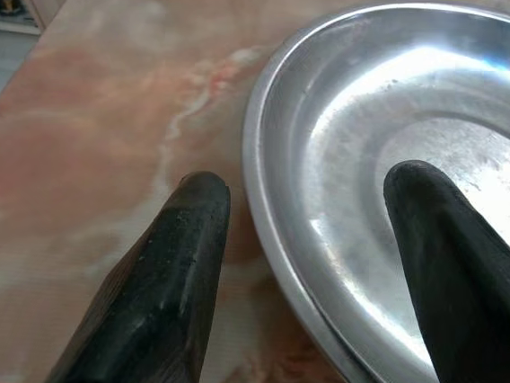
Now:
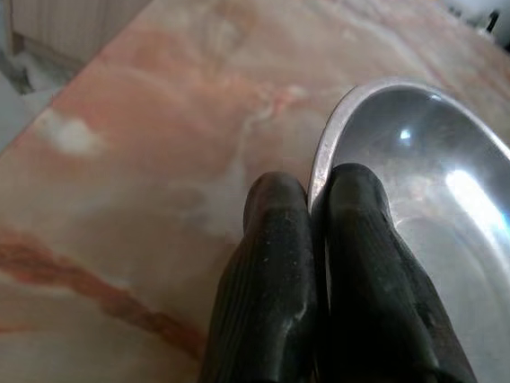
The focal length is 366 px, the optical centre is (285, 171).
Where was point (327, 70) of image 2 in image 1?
[290, 10]
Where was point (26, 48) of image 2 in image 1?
hidden
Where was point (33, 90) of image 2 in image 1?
hidden
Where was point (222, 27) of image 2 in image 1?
[145, 10]
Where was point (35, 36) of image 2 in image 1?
hidden
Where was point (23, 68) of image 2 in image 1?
hidden
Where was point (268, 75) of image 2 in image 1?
[205, 50]
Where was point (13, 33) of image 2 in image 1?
hidden
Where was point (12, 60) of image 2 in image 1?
hidden
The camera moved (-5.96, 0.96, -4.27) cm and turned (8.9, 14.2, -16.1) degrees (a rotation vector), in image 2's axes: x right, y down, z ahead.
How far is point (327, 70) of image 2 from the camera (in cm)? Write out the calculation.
In image 1: (290, 10)
Lens distortion: small
Without the rotation = (290, 10) rotated by (-8.9, -14.2, 16.1) degrees = (237, 67)
Disparity in x = 237 - 327 = -90 px
Pixels from centre = 237 - 285 = -48 px
Depth = (focal length * move right - pixels from centre * move ahead) / disparity = (366 * (-5.96) - (-48) * (-4.27)) / (-90) = (-2181.36 - 204.96) / (-90) = -2386.32 / (-90) = 26.5 cm
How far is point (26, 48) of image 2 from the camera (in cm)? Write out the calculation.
In image 1: hidden, so can't triangulate
Depth by eye: about 106.0 cm
